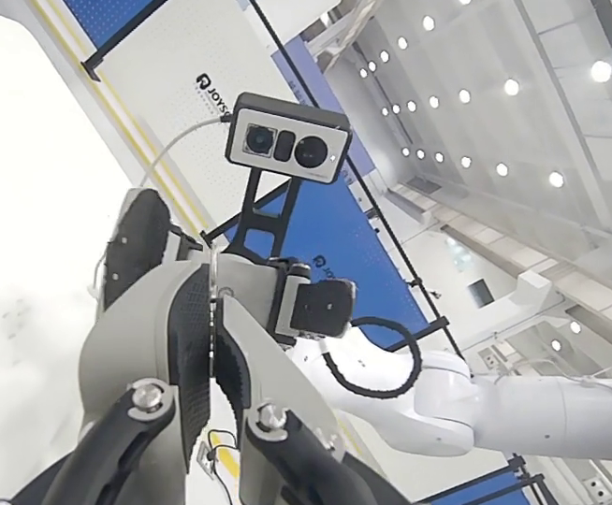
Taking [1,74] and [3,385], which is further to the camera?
[1,74]

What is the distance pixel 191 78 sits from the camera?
2.949 metres

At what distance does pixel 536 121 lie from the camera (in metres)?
5.758

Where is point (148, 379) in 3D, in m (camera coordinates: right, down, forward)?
(-0.032, 0.026, 0.086)

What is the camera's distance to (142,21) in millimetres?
2828

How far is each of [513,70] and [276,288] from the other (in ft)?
20.438

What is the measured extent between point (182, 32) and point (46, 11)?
2.933 ft

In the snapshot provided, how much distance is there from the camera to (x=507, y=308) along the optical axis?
6340mm

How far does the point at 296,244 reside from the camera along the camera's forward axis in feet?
10.881

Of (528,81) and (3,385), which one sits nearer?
(3,385)

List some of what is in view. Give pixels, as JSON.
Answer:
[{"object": "key", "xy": [216, 275]}]

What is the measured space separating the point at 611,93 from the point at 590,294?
2342 millimetres

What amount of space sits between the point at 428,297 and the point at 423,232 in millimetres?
3515

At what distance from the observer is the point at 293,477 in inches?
3.11

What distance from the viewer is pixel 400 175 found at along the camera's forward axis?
24.448 feet

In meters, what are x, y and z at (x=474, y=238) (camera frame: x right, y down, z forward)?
(2.342, -0.181, 6.881)

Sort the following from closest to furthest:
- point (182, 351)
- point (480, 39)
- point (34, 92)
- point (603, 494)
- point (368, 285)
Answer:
point (182, 351), point (34, 92), point (368, 285), point (603, 494), point (480, 39)

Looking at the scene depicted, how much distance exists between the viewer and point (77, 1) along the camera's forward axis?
275.4 cm
